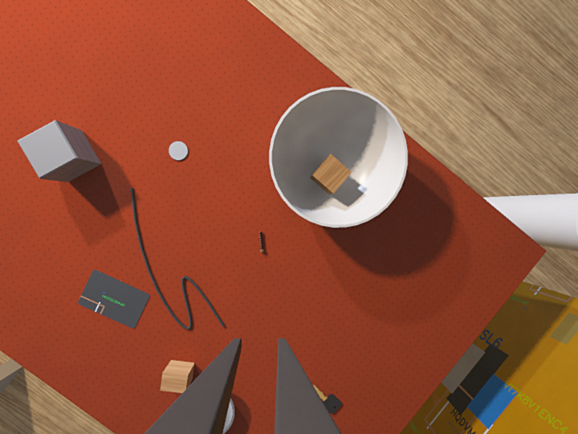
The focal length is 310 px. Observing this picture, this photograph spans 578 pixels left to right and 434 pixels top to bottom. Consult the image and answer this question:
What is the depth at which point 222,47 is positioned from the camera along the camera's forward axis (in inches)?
16.69

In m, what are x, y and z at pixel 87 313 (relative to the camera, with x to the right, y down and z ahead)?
(-0.284, 0.136, 0.430)

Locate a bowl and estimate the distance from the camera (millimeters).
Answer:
(352, 142), 428 millimeters

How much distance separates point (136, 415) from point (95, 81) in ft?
1.549

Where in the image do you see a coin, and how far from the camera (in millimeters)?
(178, 150), 425 millimeters

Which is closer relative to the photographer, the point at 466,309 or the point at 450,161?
the point at 466,309

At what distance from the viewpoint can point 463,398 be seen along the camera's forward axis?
1.987 ft

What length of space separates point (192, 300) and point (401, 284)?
302 mm

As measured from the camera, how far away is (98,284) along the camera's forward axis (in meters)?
0.429

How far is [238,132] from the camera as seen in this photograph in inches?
16.88

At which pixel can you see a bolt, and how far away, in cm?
(261, 242), 43.1 cm

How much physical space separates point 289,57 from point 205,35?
0.392 ft

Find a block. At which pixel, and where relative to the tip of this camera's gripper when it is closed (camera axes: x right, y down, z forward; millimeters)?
[177,376], offset (-136, 157, 274)

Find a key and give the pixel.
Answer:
[329,401]

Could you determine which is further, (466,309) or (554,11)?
(554,11)

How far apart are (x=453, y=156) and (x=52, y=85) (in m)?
1.408

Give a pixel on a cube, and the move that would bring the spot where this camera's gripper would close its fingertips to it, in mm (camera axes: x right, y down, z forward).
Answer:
(330, 174), offset (65, -108, 263)

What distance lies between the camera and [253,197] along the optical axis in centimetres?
43.3

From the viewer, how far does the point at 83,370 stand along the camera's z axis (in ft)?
1.420

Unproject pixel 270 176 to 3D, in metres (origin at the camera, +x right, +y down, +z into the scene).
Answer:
(-0.027, -0.057, 0.433)

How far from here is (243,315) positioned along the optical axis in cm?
43.8

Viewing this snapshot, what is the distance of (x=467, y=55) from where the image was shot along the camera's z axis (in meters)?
1.338
